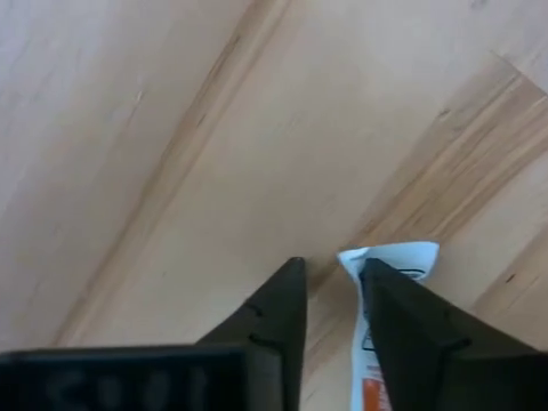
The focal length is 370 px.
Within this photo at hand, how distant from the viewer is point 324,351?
0.316 feet

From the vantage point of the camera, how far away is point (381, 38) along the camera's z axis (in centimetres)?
7.3

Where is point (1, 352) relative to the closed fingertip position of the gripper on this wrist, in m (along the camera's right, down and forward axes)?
(-0.102, 0.024, 0.011)

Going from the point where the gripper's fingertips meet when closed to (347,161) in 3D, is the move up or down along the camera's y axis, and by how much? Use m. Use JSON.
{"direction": "up", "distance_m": 0.030}

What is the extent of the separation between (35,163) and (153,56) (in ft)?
0.136

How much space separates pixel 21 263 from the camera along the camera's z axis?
0.105m

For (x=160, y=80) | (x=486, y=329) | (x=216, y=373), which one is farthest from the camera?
(x=160, y=80)

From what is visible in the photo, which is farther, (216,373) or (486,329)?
(486,329)

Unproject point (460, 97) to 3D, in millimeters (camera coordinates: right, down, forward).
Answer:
(39, -22, 73)

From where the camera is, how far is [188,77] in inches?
3.27

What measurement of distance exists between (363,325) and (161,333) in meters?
0.055

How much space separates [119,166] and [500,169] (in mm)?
87

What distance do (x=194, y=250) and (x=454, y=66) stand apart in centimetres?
7.3

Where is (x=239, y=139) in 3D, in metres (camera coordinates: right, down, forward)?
(-0.008, -0.015, 0.085)

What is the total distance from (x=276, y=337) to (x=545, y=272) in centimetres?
6.5

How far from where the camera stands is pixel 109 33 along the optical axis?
8.4cm

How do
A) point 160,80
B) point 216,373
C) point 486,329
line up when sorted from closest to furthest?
point 216,373 < point 486,329 < point 160,80

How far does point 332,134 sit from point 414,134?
0.018 m

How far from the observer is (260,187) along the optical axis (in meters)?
0.087

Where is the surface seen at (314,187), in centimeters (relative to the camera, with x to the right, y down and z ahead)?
(0.9, -0.4, 8.5)

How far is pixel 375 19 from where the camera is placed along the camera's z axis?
73mm

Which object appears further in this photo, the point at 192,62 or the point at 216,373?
the point at 192,62

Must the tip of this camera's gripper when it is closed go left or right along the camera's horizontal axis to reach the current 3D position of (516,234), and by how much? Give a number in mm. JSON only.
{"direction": "right", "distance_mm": 35}

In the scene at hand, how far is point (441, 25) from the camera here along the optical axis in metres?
0.071

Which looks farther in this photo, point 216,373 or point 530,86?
point 530,86

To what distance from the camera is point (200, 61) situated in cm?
8.2

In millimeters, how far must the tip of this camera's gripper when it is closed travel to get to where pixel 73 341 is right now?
79
